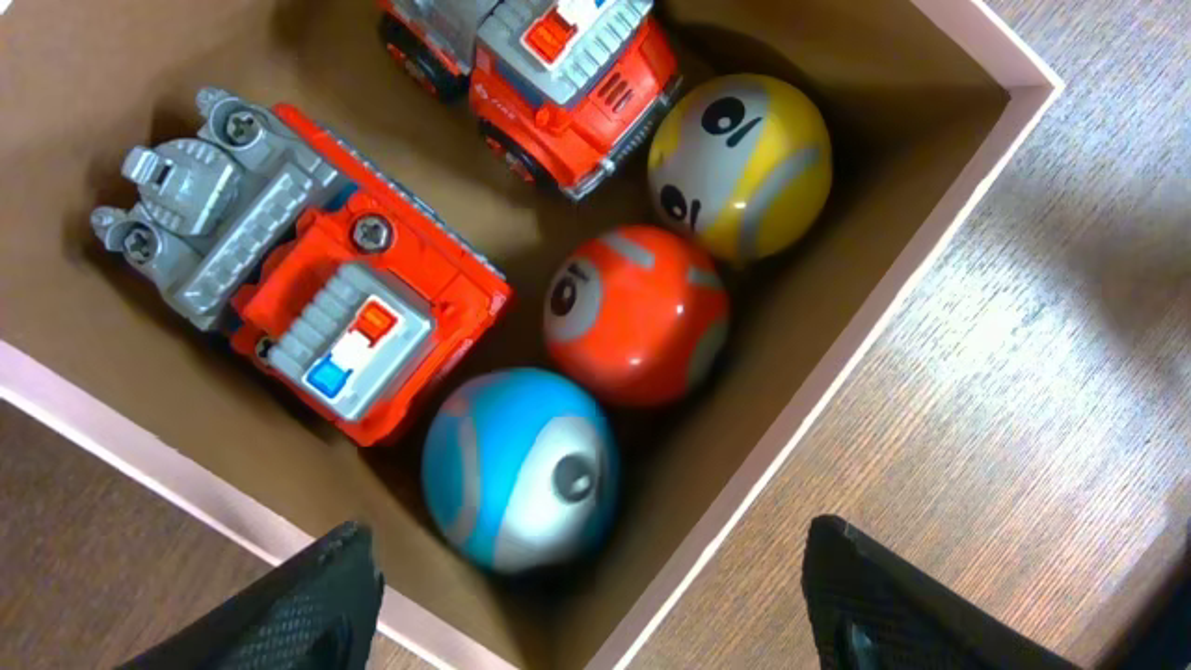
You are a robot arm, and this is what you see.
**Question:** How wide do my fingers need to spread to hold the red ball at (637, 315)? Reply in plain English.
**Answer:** Approximately 2.2 inches.

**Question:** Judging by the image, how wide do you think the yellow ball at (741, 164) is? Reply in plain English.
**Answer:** About 2.2 inches, judging by the image.

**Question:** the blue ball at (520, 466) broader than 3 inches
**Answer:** No

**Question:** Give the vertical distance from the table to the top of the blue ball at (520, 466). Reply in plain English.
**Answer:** Its top is 2.5 inches up.

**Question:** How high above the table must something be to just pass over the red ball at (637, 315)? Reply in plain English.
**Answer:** It reaches 2.2 inches.

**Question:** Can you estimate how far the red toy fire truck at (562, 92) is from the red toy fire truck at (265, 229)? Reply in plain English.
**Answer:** They're about 3.3 inches apart.

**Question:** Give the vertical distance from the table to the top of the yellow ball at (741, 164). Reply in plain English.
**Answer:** It reaches 2.2 inches.

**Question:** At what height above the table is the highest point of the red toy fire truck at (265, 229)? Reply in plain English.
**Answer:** Its top is 3.5 inches up.

